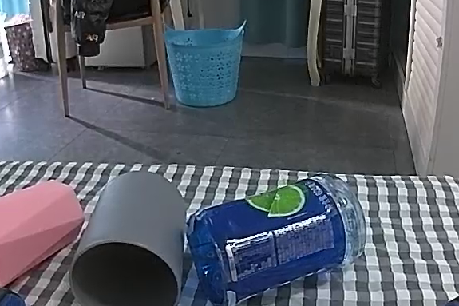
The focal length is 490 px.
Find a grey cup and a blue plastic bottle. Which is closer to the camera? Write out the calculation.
Grey cup: pixel (126, 270), depth ≈ 35.0 cm
Blue plastic bottle: pixel (286, 234), depth ≈ 30.6 cm
Compare the depths: 30.6 < 35.0
Closer to the camera: blue plastic bottle
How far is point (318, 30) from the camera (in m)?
2.301
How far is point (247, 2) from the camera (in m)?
2.691
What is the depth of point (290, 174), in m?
0.484
